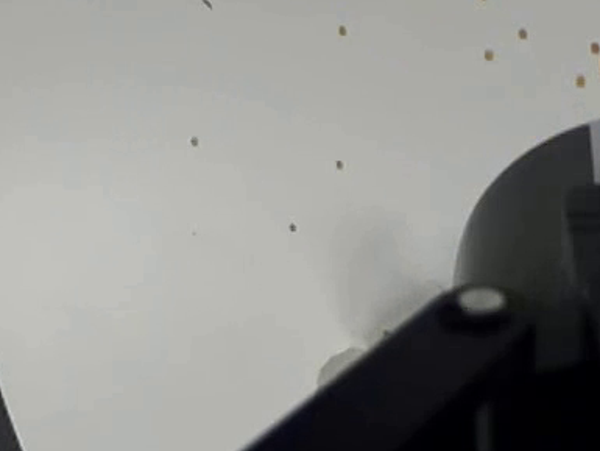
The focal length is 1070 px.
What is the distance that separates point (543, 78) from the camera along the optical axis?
42.2cm

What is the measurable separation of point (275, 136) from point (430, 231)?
0.098 metres

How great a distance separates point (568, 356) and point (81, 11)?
524mm

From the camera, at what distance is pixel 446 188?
1.573 ft

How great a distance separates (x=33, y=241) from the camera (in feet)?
2.372

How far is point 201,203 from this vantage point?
1.965 feet

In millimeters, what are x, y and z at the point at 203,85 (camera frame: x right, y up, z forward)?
(-48, 73, 561)

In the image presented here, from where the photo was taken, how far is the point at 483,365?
110mm

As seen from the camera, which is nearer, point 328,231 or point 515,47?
point 515,47

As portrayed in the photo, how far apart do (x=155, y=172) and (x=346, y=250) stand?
13.5 cm

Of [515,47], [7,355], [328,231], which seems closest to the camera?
[515,47]

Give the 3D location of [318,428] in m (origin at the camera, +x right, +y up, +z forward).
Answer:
(0.002, -0.019, 0.105)

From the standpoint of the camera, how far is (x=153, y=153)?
1.999 feet

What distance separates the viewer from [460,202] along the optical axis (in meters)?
0.477

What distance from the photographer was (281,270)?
57.7 centimetres

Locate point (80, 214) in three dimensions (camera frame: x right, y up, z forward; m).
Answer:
(-0.128, 0.009, 0.678)

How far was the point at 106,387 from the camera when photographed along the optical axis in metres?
0.733

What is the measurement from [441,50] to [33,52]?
289mm

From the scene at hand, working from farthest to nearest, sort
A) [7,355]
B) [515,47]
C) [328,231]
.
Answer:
[7,355], [328,231], [515,47]

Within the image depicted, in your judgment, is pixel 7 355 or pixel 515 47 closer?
pixel 515 47

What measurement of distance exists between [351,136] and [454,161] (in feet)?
0.190

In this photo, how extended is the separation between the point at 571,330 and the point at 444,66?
1.119 feet
